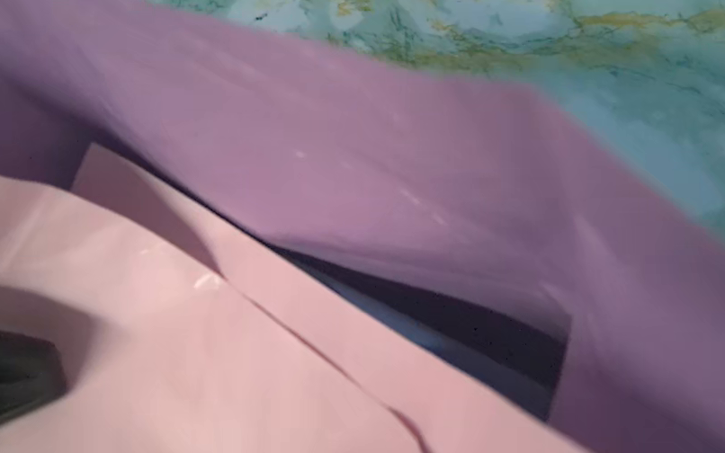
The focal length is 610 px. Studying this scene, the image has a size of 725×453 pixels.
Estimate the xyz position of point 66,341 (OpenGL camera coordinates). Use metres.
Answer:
(-0.063, -0.023, -0.135)

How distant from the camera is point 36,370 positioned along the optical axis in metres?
0.128

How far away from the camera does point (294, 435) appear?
111mm

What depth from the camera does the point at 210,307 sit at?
124 mm

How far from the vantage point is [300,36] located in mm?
347

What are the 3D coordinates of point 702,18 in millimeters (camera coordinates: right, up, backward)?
(154, 88, -258)

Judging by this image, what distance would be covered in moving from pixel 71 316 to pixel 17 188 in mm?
28

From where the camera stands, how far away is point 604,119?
0.255 metres

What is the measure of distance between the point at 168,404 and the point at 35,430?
0.114ft

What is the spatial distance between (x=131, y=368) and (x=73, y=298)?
0.019 m

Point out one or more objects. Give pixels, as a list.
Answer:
- gift box [437,324]

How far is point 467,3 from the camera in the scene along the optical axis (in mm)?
312

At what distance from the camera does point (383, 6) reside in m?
0.333

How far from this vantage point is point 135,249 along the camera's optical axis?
129 mm
